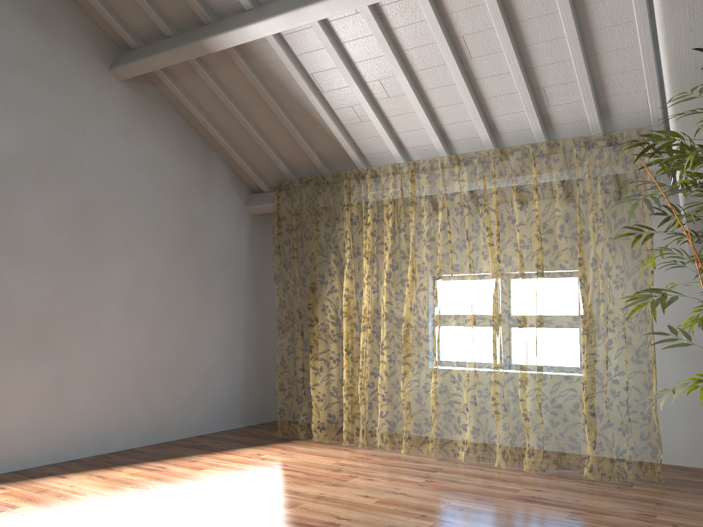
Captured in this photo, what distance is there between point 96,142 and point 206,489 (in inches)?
118

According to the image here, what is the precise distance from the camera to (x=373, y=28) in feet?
14.5

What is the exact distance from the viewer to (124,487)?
401 cm

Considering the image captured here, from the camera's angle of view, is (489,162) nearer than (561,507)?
No

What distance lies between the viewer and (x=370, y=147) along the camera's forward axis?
5673 millimetres

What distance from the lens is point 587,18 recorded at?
3999 millimetres

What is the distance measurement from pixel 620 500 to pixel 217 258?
13.8 feet

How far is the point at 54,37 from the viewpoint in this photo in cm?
483

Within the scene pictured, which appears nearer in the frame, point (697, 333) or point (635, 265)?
point (697, 333)

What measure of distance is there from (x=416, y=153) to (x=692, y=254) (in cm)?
244

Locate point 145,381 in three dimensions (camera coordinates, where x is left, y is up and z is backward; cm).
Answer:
(184, -106, -544)

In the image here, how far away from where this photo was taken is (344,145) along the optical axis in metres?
5.63

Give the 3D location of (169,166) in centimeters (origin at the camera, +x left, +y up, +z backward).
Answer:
(173, 92, -578)

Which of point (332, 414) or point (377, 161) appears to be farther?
point (332, 414)

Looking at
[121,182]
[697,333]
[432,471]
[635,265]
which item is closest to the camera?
[432,471]

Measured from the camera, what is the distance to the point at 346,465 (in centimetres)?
475

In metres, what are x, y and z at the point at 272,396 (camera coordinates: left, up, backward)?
(0.90, -1.52, -6.94)

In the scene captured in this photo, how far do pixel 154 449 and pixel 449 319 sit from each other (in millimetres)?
9454

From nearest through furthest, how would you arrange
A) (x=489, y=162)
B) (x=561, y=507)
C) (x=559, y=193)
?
(x=561, y=507) → (x=559, y=193) → (x=489, y=162)

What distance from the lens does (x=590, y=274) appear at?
1045 cm

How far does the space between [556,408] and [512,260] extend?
3.14 meters

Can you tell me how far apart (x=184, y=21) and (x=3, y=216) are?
2055 mm

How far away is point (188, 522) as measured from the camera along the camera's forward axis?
332cm
